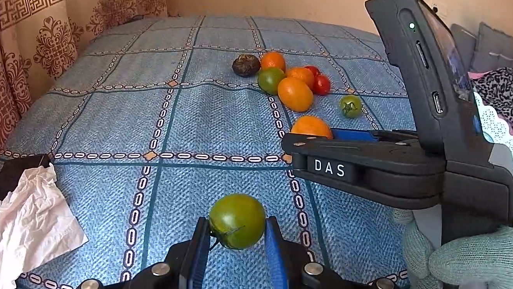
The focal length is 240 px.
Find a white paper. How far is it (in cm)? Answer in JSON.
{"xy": [35, 215], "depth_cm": 14.0}
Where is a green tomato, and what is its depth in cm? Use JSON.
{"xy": [350, 103], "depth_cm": 25.3}
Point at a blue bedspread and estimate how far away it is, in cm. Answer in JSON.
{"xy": [152, 129], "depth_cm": 23.7}
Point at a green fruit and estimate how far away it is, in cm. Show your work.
Location: (236, 217)
Edge pixels: (237, 193), (237, 249)
Size in pixels = 249 - 193 = 56 px
Real size ≈ 2.8 cm
Distance = focal length × real size / size in pixels = 240 × 2.8 / 56 = 12.0 cm
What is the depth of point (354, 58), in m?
0.398
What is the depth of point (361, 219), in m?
0.173
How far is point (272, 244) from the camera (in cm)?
9.7
